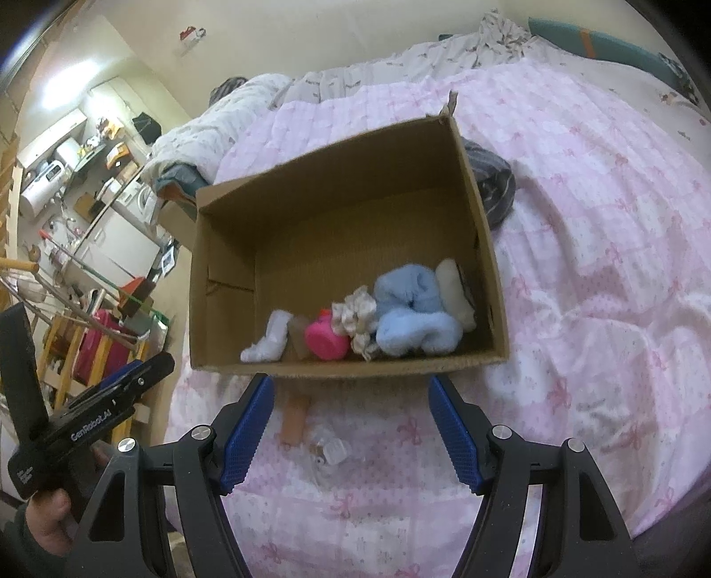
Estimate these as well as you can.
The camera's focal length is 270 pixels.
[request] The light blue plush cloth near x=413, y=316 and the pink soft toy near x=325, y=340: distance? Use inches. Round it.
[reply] 4
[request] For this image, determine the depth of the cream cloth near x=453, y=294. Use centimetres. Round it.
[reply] 21
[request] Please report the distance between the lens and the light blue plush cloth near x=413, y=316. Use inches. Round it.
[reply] 8
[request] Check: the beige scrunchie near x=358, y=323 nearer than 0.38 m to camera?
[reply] Yes
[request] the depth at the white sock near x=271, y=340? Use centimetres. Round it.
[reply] 30
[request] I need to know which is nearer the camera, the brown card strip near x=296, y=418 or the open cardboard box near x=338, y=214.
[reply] brown card strip
